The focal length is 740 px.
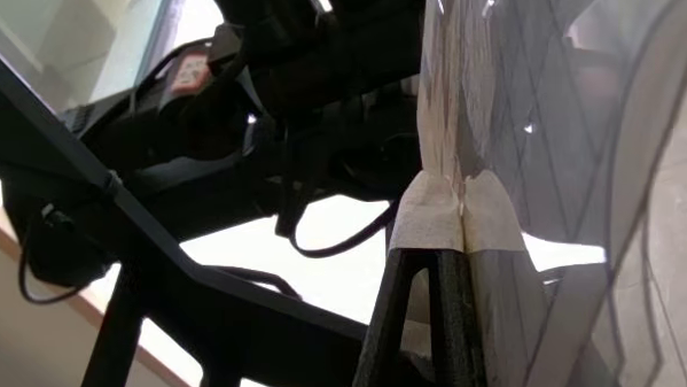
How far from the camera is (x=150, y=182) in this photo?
0.463 metres

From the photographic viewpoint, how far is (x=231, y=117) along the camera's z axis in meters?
0.436

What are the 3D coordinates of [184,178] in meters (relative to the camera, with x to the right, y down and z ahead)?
(-0.092, -0.008, 0.453)

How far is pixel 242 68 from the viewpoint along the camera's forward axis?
1.378 feet

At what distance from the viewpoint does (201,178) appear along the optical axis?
17.66 inches

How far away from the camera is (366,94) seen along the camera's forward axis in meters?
0.422

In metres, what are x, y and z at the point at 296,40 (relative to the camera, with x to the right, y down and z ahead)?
(-0.024, -0.081, 0.410)

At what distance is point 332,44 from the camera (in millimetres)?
413

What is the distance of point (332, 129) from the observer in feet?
1.386

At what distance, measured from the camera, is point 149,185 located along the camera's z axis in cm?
46.2

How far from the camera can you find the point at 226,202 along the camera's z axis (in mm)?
454
